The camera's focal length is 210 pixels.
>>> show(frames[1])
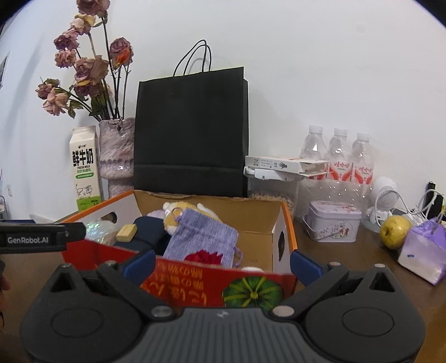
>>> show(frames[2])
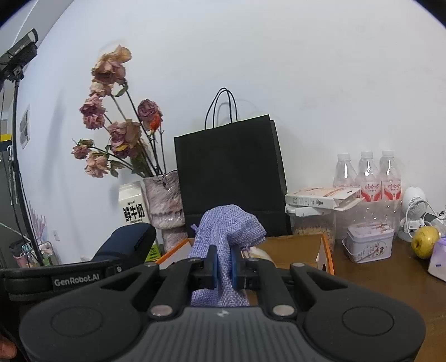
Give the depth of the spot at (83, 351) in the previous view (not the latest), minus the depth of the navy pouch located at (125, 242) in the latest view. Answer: -18.0 cm
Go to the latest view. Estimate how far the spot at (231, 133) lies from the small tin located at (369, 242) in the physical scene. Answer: around 37.7 cm
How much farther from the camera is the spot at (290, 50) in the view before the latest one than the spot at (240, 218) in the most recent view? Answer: 22.9 cm
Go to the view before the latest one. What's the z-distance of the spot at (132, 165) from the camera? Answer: around 45.9 cm
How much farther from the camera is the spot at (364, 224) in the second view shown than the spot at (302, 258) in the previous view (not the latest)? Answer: 28.2 cm
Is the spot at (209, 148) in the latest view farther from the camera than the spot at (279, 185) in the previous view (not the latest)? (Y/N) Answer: Y
